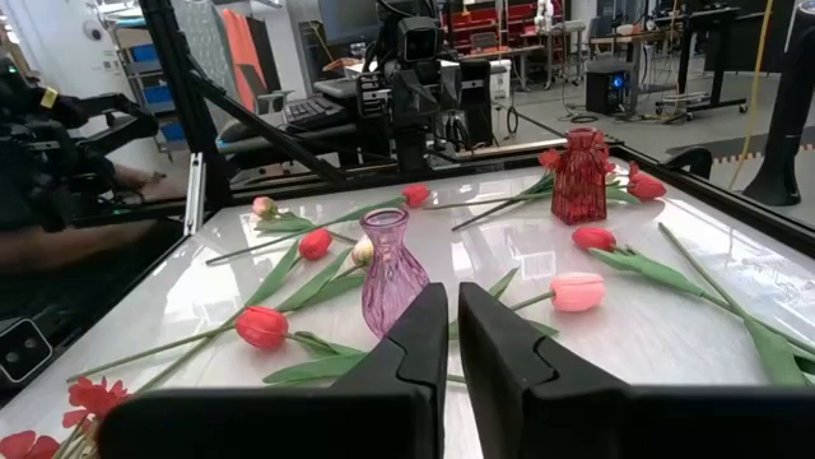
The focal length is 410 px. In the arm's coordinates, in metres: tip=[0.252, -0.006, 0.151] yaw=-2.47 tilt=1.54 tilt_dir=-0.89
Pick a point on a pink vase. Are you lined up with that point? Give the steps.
Pink vase: pixel (397, 279)
Spot straight below the gripper: below the image
Error right in the image ≈ -0.035 m
Error up in the image ≈ 0.187 m
Image right, in the arm's axes = (cos(yaw), sin(yaw)) = (cos(-2.47), sin(-2.47)) = (-0.783, -0.622)
Image up, in the arm's axes = (-sin(yaw), cos(yaw)) = (0.622, -0.783)
Move = error right * image right + error up * image up = -0.035 * (-0.783, -0.622) + 0.187 * (0.622, -0.783) = (0.144, -0.125) m
Target = tip + move = (0.252, -0.006) + (0.144, -0.125) = (0.396, -0.131) m
Distance to move = sqrt(0.144^2 + (-0.125)^2) = 0.191 m
Lined up (within 0.02 m)? 0.191 >= 0.02, so no
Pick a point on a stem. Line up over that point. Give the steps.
Stem: pixel (548, 295)
Spot straight below the gripper: below the image
Error right in the image ≈ 0.090 m
Error up in the image ≈ 0.215 m
Image right, in the arm's axes = (cos(yaw), sin(yaw)) = (cos(-2.47), sin(-2.47)) = (-0.783, -0.622)
Image up, in the arm's axes = (-sin(yaw), cos(yaw)) = (0.622, -0.783)
Move = error right * image right + error up * image up = 0.090 * (-0.783, -0.622) + 0.215 * (0.622, -0.783) = (0.063, -0.224) m
Target = tip + move = (0.252, -0.006) + (0.063, -0.224) = (0.315, -0.230) m
Distance to move = sqrt(0.063^2 + (-0.224)^2) = 0.233 m
Lined up before moving (within 0.02 m)? 0.233 >= 0.02, so no
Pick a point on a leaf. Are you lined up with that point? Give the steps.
Leaf: pixel (321, 279)
Spot straight below the gripper: below the image
Error right in the image ≈ -0.127 m
Error up in the image ≈ 0.289 m
Image right, in the arm's axes = (cos(yaw), sin(yaw)) = (cos(-2.47), sin(-2.47)) = (-0.783, -0.622)
Image up, in the arm's axes = (-sin(yaw), cos(yaw)) = (0.622, -0.783)
Move = error right * image right + error up * image up = -0.127 * (-0.783, -0.622) + 0.289 * (0.622, -0.783) = (0.279, -0.147) m
Target = tip + move = (0.252, -0.006) + (0.279, -0.147) = (0.531, -0.153) m
Distance to move = sqrt(0.279^2 + (-0.147)^2) = 0.315 m
Lined up (within 0.02 m)? 0.315 >= 0.02, so no
